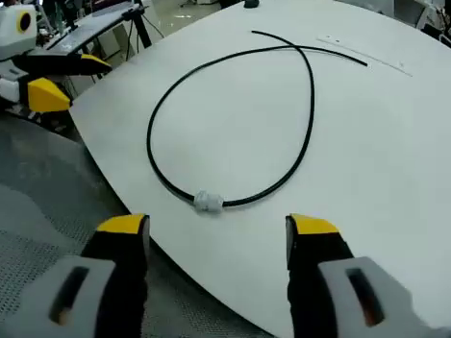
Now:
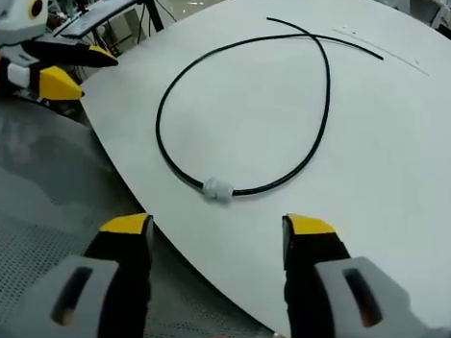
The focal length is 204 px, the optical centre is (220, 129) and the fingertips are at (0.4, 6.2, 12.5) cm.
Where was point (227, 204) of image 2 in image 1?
[218, 215]
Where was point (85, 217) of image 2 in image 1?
[78, 233]
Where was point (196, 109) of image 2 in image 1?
[185, 125]
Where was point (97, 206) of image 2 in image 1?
[91, 223]
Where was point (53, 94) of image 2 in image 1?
[42, 106]
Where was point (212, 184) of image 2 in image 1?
[202, 197]
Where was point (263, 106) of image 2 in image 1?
[249, 118]
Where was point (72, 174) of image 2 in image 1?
[66, 190]
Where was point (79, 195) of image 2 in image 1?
[72, 211]
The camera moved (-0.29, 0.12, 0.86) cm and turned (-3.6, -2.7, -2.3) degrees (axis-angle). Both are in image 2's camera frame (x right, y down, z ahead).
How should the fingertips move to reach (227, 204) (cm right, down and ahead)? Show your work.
Same point in image 1: (218, 215)
Lens distortion: small
Corrected for the turn = (218, 215) rotated by (3.6, 2.7, 2.3) degrees = (224, 200)
Parallax in y = 200 - 204 = -4 px, too small to triangulate
Depth: about 21.3 cm
Right of the camera: about 0.8 cm
Down from the camera: about 8.3 cm
From the fingertips = (right, down, depth) - fingertips = (0.8, 8.3, 21.3) - (0.4, 6.2, 12.5) = (0.4, 2.1, 8.8) cm
Is that point where the fingertips would close? no
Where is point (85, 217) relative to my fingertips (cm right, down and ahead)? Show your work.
Same point in image 1: (78, 233)
Lens distortion: too large to triangulate
Depth: about 18.2 cm
Right of the camera: about -15.8 cm
Down from the camera: about 10.3 cm
From the fingertips = (right, down, depth) - fingertips = (-15.8, 10.3, 18.2) - (0.4, 6.2, 12.5) = (-16.2, 4.1, 5.7) cm
Is that point where the fingertips would close? no
